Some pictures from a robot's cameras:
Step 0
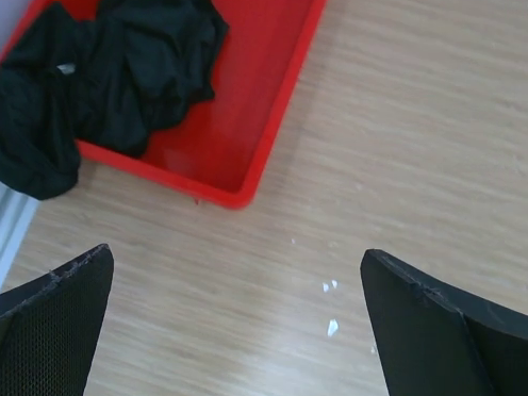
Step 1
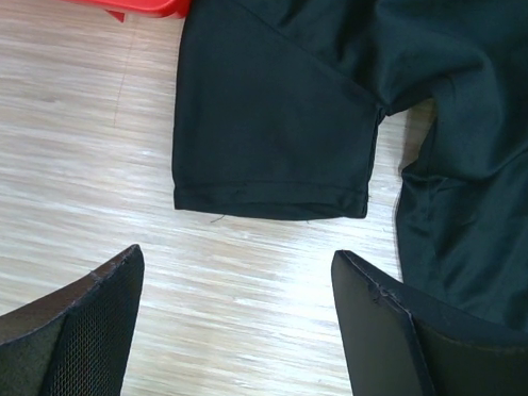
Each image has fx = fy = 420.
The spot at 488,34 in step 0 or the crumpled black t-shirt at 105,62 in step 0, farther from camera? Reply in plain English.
The spot at 488,34 in step 0 sits farther back.
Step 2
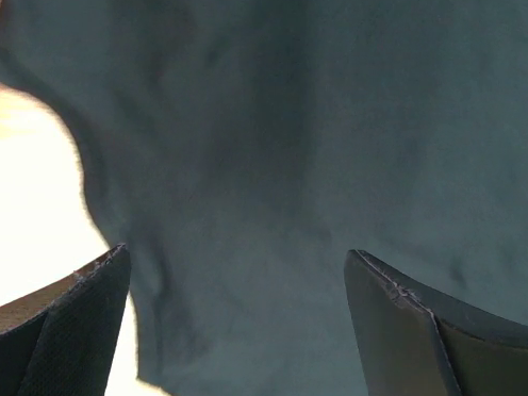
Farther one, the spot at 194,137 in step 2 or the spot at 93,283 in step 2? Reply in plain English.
That would be the spot at 194,137 in step 2.
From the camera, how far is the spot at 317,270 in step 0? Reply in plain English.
That's 44.4 centimeters.
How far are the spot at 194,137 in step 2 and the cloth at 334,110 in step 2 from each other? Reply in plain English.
Close to 6.4 centimeters.
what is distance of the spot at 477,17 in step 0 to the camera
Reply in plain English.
54.4 centimeters from the camera.
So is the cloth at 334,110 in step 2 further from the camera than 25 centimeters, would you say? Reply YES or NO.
NO.
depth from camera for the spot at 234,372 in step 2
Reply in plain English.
Roughly 24.8 centimeters.
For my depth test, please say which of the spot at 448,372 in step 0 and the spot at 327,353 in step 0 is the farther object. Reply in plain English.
The spot at 327,353 in step 0 sits farther back.
